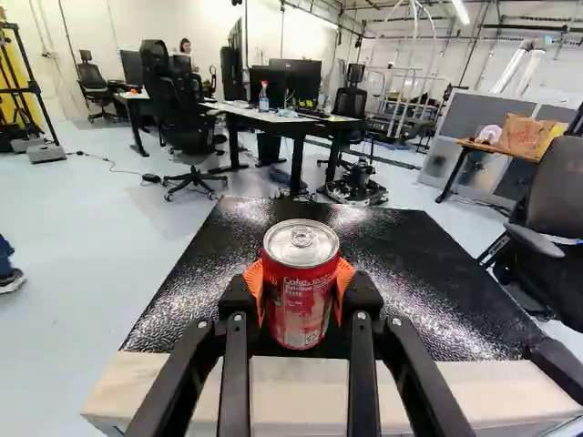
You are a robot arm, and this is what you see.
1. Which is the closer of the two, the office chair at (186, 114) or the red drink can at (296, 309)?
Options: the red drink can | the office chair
the red drink can
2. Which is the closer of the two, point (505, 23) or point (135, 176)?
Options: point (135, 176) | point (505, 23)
point (135, 176)
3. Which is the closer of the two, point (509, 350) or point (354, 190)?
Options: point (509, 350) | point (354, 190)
point (509, 350)
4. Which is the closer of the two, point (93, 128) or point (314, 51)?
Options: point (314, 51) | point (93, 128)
point (93, 128)
